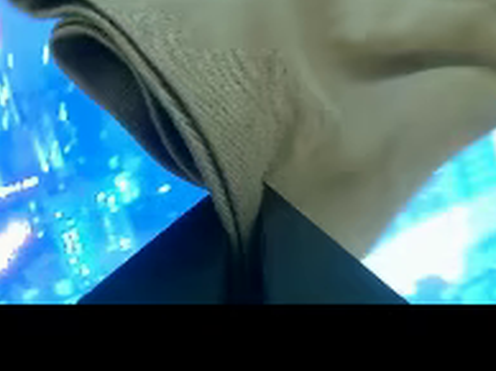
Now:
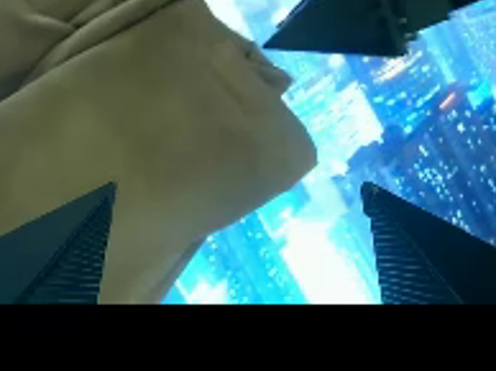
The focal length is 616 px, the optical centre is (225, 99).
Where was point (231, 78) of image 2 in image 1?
out of view
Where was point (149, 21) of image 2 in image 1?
out of view
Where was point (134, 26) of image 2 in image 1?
out of view
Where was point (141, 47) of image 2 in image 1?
out of view
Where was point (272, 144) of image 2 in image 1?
out of view
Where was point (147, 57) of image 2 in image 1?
out of view
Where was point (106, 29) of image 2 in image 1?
out of view
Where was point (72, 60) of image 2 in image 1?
out of view
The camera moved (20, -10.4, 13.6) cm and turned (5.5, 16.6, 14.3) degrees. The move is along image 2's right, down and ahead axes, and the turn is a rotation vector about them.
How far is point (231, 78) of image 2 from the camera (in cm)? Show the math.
Match in image 1: out of view, so can't triangulate
Estimated depth ≈ 36.5 cm
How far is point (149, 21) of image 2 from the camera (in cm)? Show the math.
Match in image 1: out of view, so can't triangulate
Estimated depth ≈ 34.9 cm
